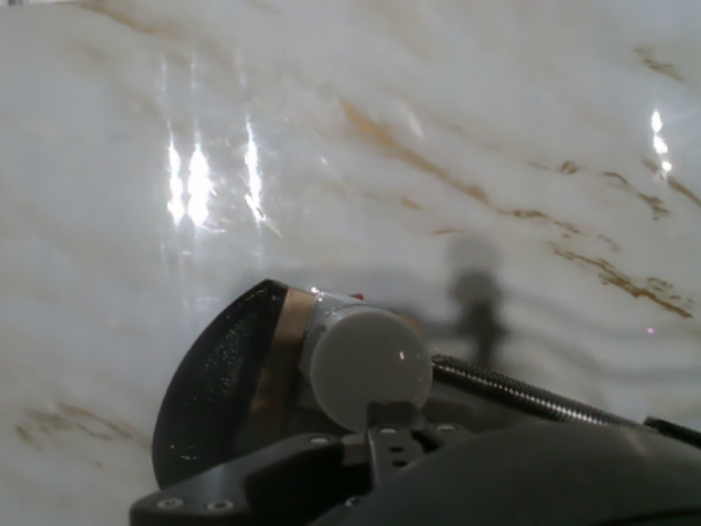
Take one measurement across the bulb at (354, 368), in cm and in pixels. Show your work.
Physical size ≈ 4.6 cm
Opposite edges: (311, 385), (422, 343)
Size in pixels = √((422 - 311)² + (385 - 343)²) = 119 px
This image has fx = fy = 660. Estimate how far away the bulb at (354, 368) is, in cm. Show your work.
Distance = focal length × physical size / size in pixels = 660 × 4.6 / 119 = 25.5 cm
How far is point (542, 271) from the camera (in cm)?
36.9
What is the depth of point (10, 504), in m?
0.358
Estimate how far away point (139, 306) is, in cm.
35.8
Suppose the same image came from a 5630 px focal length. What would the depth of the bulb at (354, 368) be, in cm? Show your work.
Distance = focal length × physical size / size in pixels = 5630 × 4.6 / 119 = 217.6 cm
